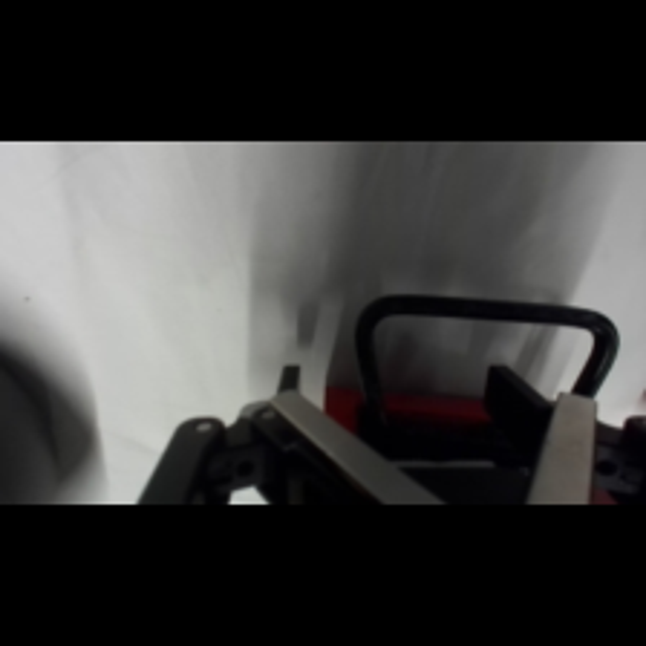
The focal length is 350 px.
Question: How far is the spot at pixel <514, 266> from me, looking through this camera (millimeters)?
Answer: ~163 millimeters

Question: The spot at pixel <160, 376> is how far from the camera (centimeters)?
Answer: ~18.9 centimeters

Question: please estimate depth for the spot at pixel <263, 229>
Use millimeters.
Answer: ~158 millimeters

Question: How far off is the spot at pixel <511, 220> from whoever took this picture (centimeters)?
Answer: ~15.5 centimeters

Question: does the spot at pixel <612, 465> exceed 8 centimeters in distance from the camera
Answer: yep

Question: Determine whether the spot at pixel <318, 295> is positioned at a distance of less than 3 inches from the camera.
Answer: nope

